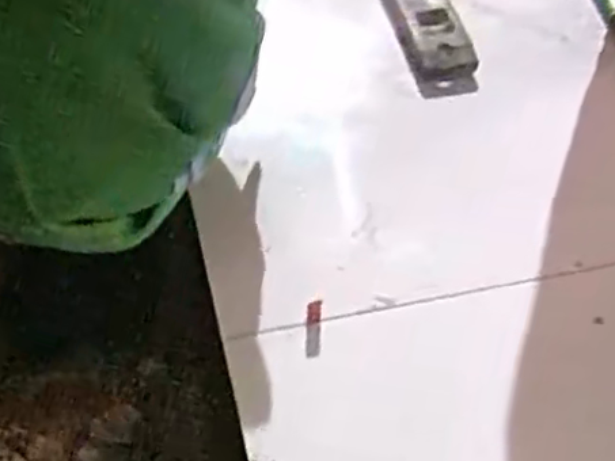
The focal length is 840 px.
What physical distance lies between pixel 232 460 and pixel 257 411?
32mm

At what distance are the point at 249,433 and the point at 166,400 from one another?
0.07 meters

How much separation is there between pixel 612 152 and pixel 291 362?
30.2 centimetres

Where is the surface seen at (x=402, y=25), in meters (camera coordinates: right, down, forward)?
(0.078, -0.170, 0.731)

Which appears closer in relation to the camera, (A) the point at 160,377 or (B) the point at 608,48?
(A) the point at 160,377

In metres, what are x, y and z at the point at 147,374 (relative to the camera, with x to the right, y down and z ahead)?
(-0.103, 0.093, 0.532)

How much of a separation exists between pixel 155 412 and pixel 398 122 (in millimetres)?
373

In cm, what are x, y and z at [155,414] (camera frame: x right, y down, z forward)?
(-9.5, 11.6, 51.7)

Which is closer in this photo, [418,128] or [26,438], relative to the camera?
[26,438]

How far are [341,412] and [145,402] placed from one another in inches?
4.91

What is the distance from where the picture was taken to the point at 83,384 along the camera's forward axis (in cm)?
53.7

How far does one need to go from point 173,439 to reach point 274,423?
6.7 cm

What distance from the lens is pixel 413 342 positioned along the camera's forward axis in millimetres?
539

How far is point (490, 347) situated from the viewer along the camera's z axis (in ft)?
1.75

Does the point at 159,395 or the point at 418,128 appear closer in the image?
the point at 159,395

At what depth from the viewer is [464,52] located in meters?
0.70

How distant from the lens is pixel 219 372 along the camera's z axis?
1.696 feet

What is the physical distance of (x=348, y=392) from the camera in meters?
0.51

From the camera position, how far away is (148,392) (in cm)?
52.6

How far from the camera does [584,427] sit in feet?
1.80

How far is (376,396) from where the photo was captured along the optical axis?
1.675 feet
